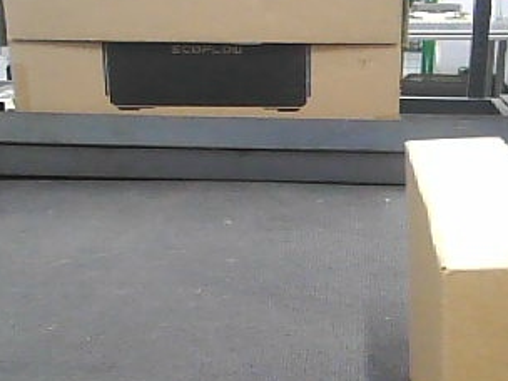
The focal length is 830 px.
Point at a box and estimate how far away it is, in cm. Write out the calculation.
Location: (166, 19)
Edges: (6, 15), (403, 22)
Span in pixels = sqrt((403 - 6)**2 + (22 - 15)**2) = 397 px
Physical span ~ 45.6 cm
Depth = focal length * physical span / span in pixels = 830 * 45.6 / 397 = 95.3 cm
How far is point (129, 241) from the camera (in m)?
0.76
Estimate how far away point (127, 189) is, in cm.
94.1
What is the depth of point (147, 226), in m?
0.81
